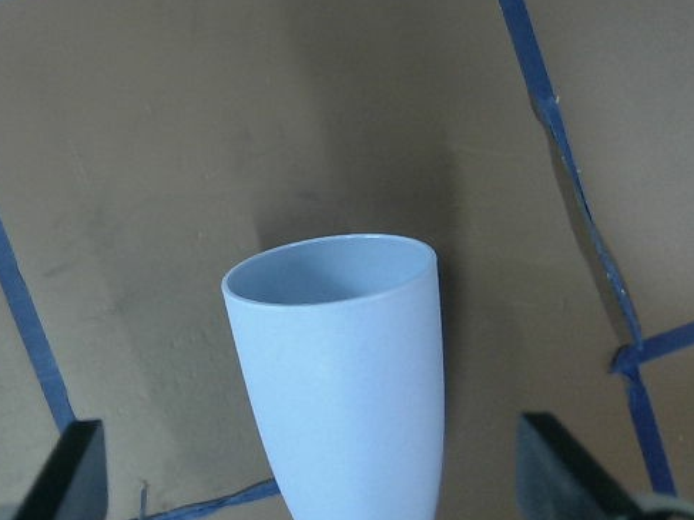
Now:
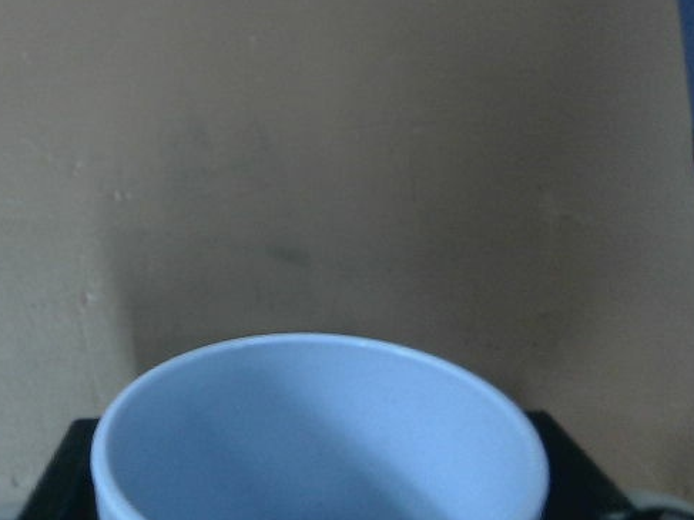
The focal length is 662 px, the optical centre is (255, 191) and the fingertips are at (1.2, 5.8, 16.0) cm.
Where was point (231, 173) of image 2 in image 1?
[267, 154]
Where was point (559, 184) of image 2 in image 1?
[452, 132]
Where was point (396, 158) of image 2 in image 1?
[358, 132]
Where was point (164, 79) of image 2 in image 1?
[223, 108]
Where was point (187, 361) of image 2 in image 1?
[258, 257]
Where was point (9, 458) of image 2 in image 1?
[168, 331]
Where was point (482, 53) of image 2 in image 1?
[396, 64]
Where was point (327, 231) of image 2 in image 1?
[325, 179]
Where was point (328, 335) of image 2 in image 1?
[334, 235]
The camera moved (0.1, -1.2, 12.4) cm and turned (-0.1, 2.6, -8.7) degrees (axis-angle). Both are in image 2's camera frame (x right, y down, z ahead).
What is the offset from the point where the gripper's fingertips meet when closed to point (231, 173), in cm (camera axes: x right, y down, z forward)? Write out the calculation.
In image 1: (267, 154)
Lens distortion: small
With the camera's turn undone = (267, 154) rotated by (0.1, -2.6, 8.7) degrees = (243, 153)
Parallax in y = 153 − 173 = -20 px
Pixels from centre = 153 − 191 = -38 px
Depth = (focal length × move down − pixels from centre × move ahead) / parallax = (662 × (-1.2) − (-38) × 12.4) / (-20) = (-794.4 − (-471.2)) / (-20) = -323.2 / (-20) = 16.2 cm
Right of the camera = (x − centre x) × depth / focal length = (231 − 255) × 16.2 / 662 = -0.6 cm
Down from the camera = (y − centre y) × depth / focal length = (173 − 191) × 16.2 / 662 = -0.4 cm
Offset = (right, down, depth) − fingertips = (-0.6, -0.4, 16.2) − (1.2, 5.8, 16.0) = (-1.8, -6.2, 0.2) cm
Between the fingers? no
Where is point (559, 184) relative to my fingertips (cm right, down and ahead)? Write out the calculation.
In image 1: (452, 132)
Lens distortion: small
With the camera's turn undone = (452, 132) rotated by (0.1, -2.6, 8.7) degrees = (426, 159)
Parallax in x = 426 − 559 = -133 px
Pixels from centre = 426 − 255 = 171 px
Depth = (focal length × move right − pixels from centre × move ahead) / parallax = (662 × 0.1 − 171 × 12.4) / (-133) = (66.2 − 2120.4) / (-133) = -2054.2 / (-133) = 15.4 cm
Right of the camera = (x − centre x) × depth / focal length = (559 − 255) × 15.4 / 662 = 7.1 cm
Down from the camera = (y − centre y) × depth / focal length = (184 − 191) × 15.4 / 662 = -0.2 cm
Offset = (right, down, depth) − fingertips = (7.1, -0.2, 15.4) − (1.2, 5.8, 16.0) = (5.9, -6.0, -0.6) cm
Between the fingers? no
